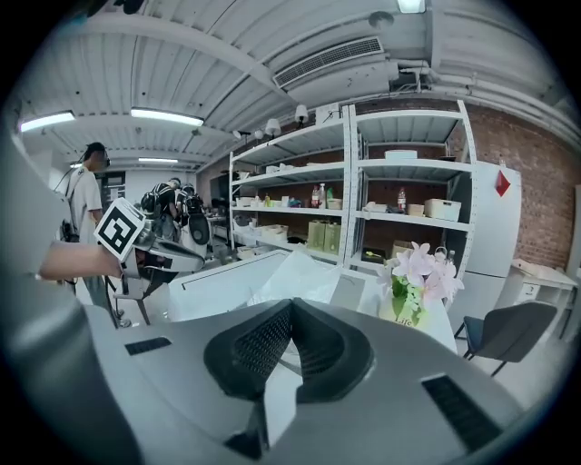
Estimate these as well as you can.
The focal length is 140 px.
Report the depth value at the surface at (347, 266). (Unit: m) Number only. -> 1.19
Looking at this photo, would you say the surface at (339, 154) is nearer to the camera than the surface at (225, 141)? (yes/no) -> yes
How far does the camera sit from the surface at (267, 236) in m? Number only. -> 1.84
